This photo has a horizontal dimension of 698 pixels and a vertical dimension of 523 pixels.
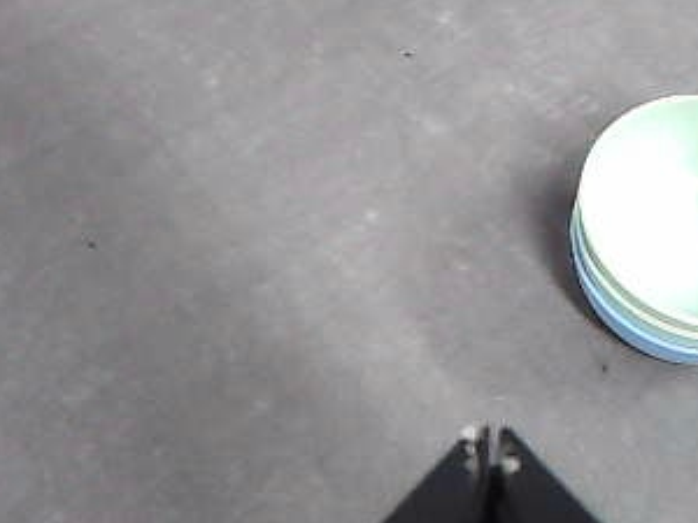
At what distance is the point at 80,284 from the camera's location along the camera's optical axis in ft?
2.02

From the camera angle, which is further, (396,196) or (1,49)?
(1,49)

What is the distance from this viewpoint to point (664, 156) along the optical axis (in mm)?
617

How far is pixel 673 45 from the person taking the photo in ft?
2.23

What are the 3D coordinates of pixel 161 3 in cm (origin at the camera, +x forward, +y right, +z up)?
(71.3, -12.1, 16.9)

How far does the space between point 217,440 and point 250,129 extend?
0.20 metres

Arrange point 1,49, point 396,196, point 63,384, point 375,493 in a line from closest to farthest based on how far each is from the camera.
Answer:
1. point 375,493
2. point 63,384
3. point 396,196
4. point 1,49

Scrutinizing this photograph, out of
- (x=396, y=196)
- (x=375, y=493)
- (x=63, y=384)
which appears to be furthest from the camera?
(x=396, y=196)

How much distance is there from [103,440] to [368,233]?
182 mm

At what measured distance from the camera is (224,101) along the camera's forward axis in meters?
0.67

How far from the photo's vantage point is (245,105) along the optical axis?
0.67 meters

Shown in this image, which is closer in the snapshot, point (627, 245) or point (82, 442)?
point (82, 442)

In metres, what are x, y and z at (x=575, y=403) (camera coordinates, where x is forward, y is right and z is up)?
(0.561, 0.122, -0.077)

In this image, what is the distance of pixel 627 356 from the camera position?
0.57 meters

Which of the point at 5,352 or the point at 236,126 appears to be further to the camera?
the point at 236,126

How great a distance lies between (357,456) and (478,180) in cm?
18.7

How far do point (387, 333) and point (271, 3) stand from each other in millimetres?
254

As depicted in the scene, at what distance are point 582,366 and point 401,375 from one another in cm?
10.0

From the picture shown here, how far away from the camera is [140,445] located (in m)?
0.56

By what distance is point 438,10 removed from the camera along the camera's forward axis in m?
0.70

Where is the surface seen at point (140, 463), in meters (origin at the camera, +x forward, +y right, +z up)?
(0.560, -0.105, -0.103)

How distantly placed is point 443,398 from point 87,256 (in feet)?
0.72

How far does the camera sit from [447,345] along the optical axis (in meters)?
0.58
